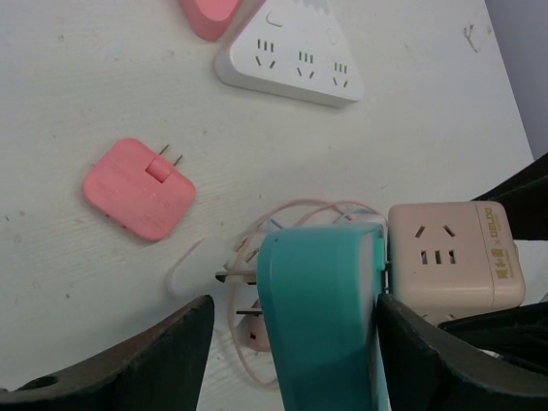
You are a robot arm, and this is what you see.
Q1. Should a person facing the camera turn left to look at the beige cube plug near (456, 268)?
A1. Yes

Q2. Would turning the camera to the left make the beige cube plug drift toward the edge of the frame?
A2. Yes

